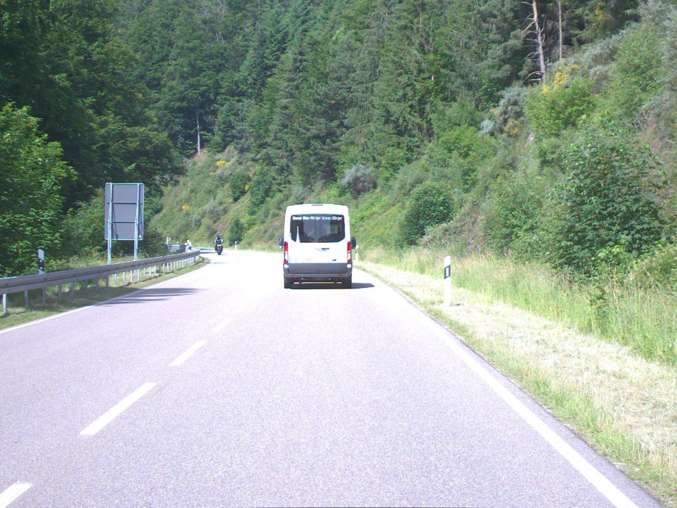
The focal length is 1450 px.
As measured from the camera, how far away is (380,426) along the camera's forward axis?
1158 centimetres

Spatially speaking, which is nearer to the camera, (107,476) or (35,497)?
(35,497)

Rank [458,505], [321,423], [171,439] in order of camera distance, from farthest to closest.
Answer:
[321,423], [171,439], [458,505]

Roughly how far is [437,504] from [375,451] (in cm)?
199

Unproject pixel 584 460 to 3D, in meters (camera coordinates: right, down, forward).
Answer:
(1.69, 1.41, 9.95)

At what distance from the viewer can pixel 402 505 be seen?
326 inches

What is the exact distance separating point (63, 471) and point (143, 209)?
48.7 meters

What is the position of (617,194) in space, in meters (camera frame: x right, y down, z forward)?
(5.93, -1.25, 30.76)

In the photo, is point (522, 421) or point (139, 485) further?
point (522, 421)

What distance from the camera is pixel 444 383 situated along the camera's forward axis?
14999 millimetres

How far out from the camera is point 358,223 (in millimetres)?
41131

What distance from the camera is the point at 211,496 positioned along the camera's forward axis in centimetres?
863

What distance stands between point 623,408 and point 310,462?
11.7 ft

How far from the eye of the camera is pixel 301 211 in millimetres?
41148

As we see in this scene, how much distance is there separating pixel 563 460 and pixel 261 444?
7.27 ft

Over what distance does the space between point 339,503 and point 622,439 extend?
3037mm

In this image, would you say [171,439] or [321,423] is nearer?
[171,439]

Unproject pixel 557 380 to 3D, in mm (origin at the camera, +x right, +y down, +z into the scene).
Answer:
(2240, 1287, 14795)

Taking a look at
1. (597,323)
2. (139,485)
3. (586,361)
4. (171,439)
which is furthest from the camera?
(597,323)

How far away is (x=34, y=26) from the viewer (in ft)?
244

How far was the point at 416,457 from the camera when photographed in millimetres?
10017

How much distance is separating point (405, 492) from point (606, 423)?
3.40 m

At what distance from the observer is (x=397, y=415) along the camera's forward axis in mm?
12341
